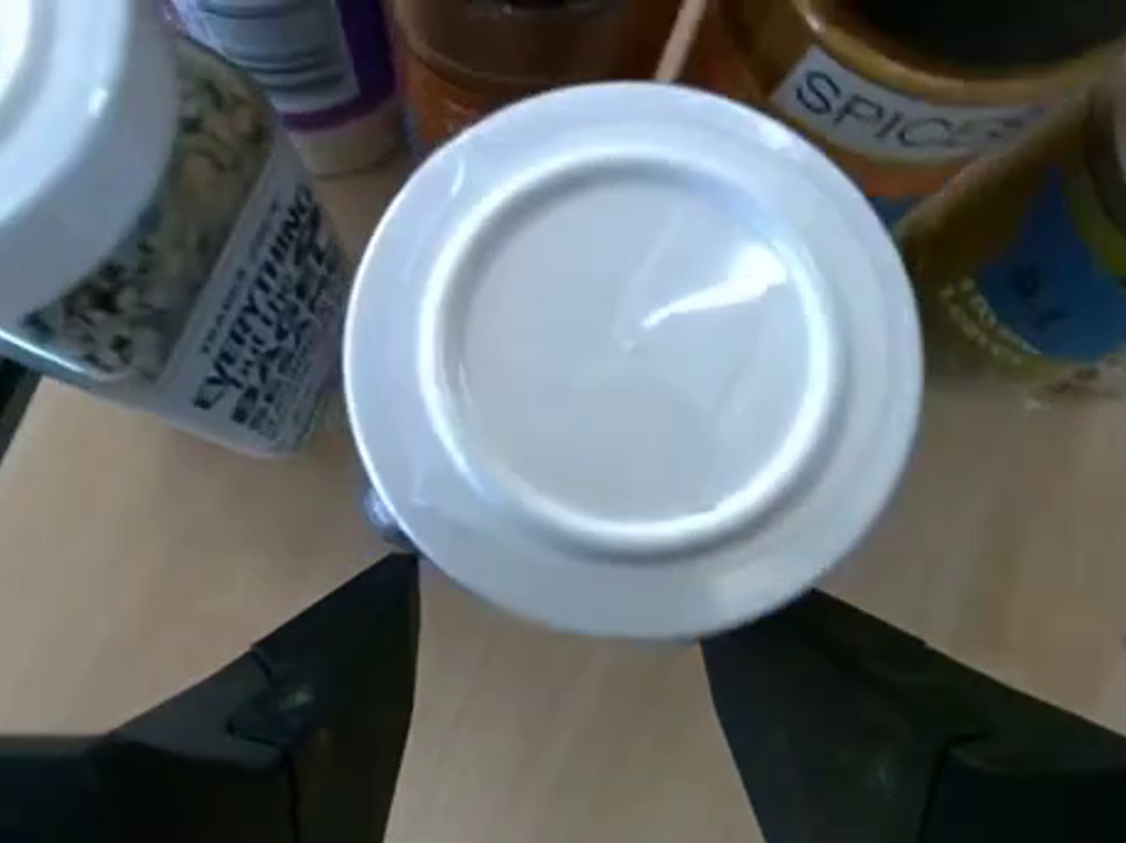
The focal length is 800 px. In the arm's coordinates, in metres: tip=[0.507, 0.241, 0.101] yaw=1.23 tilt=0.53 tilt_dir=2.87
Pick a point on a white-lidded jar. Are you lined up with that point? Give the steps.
White-lidded jar: pixel (630, 369)
Spot straight below the gripper: (551, 587)
Offset right in the picture: about 0.004 m
Offset up in the picture: about 0.015 m
Picture right, in the arm's axes = (cos(yaw), sin(yaw)) = (cos(1.23), sin(1.23)) = (0.334, 0.942)
Picture up, in the arm's axes = (-sin(yaw), cos(yaw)) = (-0.942, 0.334)
Move = offset right * picture right + offset up * picture up = 0.004 * (0.334, 0.942) + 0.015 * (-0.942, 0.334) = (-0.013, 0.009) m
New position = tip + move = (0.507, 0.241) + (-0.013, 0.009) = (0.494, 0.250) m
Distance to move = sqrt((-0.013)^2 + 0.009^2) = 0.016 m
Lined up (within 0.02 m)? 0.016 < 0.02, so yes
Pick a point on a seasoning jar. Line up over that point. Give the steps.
Seasoning jar: pixel (52, 197)
Spot straight below the gripper: (551, 587)
Offset right in the picture: about -0.042 m
Offset up in the picture: about 0.031 m
Picture right, in the arm's axes = (cos(yaw), sin(yaw)) = (cos(1.23), sin(1.23)) = (0.334, 0.942)
Picture up, in the arm's axes = (-sin(yaw), cos(yaw)) = (-0.942, 0.334)
Move = offset right * picture right + offset up * picture up = -0.042 * (0.334, 0.942) + 0.031 * (-0.942, 0.334) = (-0.043, -0.029) m
New position = tip + move = (0.507, 0.241) + (-0.043, -0.029) = (0.464, 0.212) m
Distance to move = sqrt((-0.043)^2 + (-0.029)^2) = 0.052 m
Lined up before the move (within 0.02 m)? 0.052 >= 0.02, so no
